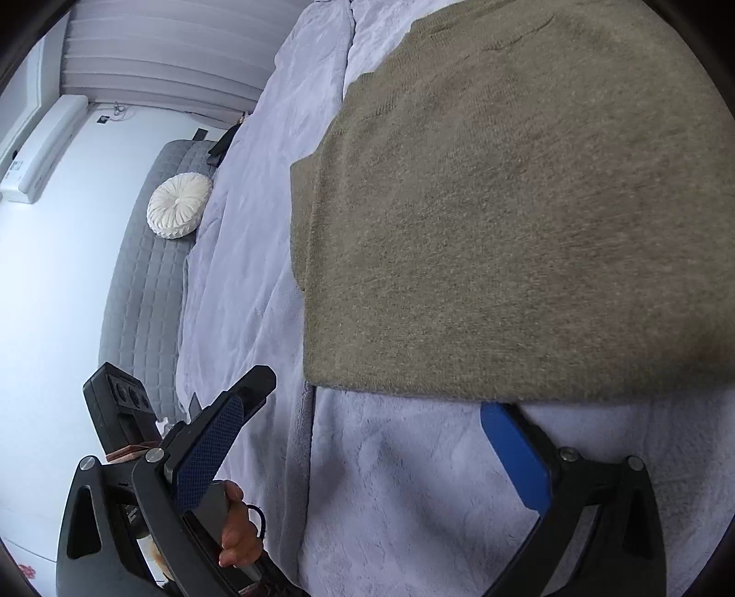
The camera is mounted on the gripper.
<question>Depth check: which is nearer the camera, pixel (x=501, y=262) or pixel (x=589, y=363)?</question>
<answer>pixel (x=589, y=363)</answer>
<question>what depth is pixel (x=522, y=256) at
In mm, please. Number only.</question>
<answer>83</answer>
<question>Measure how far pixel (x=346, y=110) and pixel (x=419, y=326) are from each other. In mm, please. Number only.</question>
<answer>215</answer>
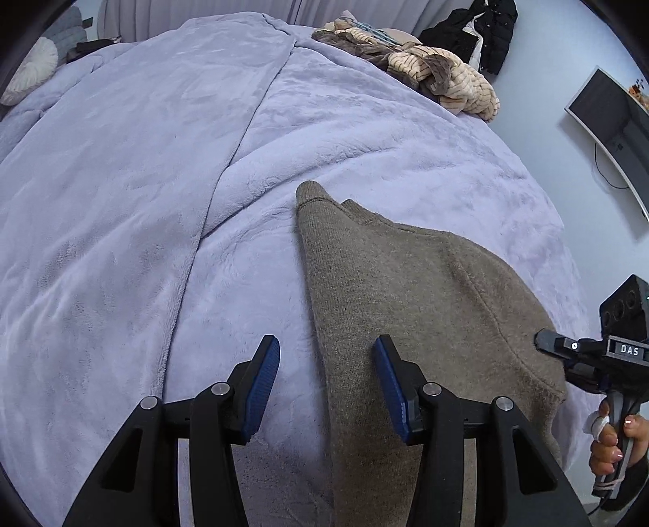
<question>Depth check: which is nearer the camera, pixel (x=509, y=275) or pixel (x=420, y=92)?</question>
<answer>pixel (x=509, y=275)</answer>
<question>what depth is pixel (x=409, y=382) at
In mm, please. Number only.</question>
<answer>80</answer>
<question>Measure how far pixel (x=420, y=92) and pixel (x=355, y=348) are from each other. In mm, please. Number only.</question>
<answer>713</answer>
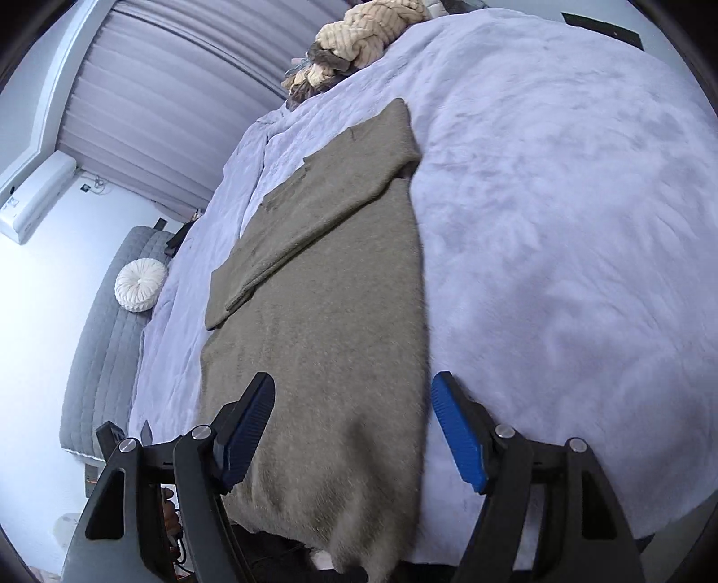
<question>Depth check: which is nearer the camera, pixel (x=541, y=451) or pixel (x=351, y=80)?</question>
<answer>pixel (x=541, y=451)</answer>
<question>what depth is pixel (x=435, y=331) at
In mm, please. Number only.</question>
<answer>137</answer>
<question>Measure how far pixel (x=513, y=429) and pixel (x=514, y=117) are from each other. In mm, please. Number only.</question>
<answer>201</answer>
